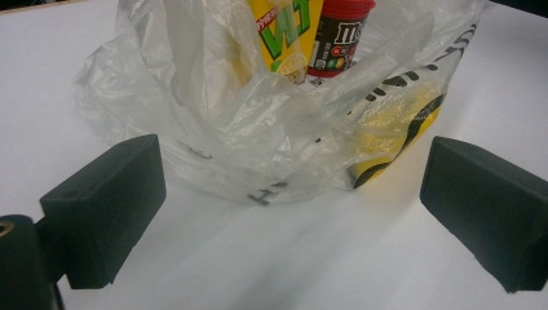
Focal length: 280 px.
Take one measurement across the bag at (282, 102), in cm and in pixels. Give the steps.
True size ~ 25.6 cm
Endpoints: (78, 102), (442, 102)
Size in pixels = 442 - 78 = 364 px
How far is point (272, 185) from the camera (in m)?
0.177
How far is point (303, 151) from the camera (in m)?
0.162
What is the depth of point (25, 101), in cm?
21.5
